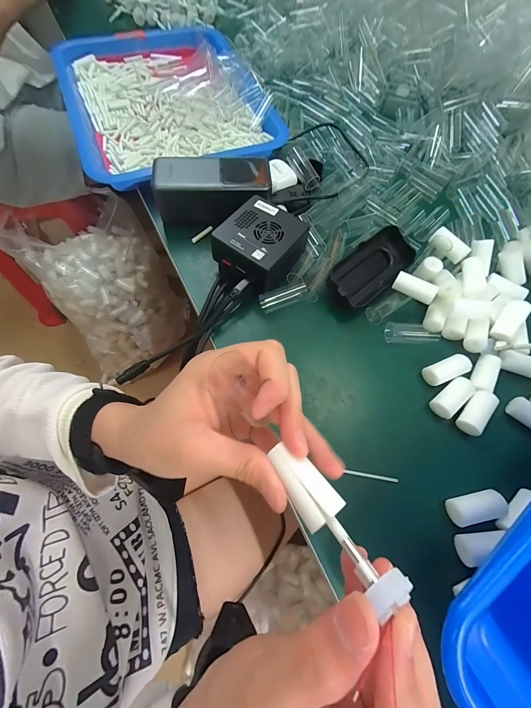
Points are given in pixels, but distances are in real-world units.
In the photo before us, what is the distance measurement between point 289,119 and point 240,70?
10.0 centimetres

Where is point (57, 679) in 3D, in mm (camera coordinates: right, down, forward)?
(-172, 268, 238)

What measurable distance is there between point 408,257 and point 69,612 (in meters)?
0.487

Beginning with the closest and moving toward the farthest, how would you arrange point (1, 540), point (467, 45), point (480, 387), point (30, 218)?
point (1, 540) → point (480, 387) → point (467, 45) → point (30, 218)

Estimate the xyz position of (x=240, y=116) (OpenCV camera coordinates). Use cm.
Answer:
(-3.7, -34.3, 41.6)

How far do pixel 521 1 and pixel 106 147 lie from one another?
662mm

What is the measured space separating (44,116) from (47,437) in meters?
0.779

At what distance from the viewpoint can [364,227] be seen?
13.97 inches

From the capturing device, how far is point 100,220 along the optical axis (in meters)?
0.768

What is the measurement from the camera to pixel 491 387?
0.891 feet

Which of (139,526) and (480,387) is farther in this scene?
(139,526)

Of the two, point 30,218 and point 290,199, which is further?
point 30,218

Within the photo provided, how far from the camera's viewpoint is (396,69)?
1.611ft

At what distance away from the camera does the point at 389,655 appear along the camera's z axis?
0.096m

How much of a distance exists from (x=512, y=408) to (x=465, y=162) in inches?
13.76

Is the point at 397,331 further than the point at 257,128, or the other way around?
the point at 257,128

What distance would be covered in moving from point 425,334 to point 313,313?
11.8 centimetres

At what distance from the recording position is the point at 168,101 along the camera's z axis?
42.8 cm

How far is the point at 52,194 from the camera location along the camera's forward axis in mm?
701

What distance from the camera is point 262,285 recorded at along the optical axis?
0.292 m

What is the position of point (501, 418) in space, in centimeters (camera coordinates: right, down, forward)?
(22.6, 6.2, 27.5)

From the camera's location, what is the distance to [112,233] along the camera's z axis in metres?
0.795

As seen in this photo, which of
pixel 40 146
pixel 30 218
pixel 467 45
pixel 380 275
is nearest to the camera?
pixel 380 275
